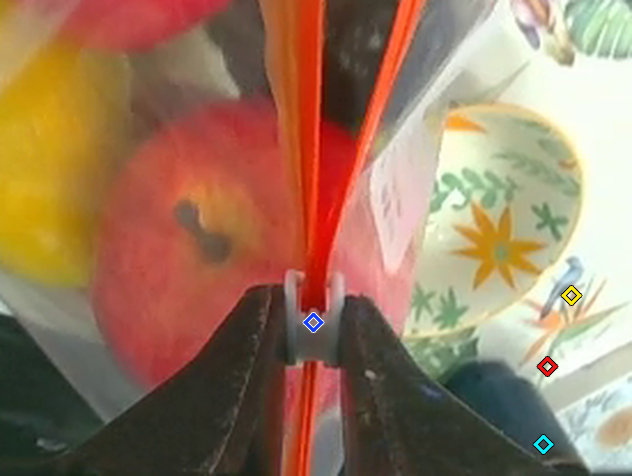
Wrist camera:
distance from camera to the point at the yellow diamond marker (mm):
519
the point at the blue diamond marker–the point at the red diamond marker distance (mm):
444
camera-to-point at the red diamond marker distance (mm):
553
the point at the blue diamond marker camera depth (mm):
138
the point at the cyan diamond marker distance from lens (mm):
478
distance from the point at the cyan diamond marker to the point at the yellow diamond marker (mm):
90
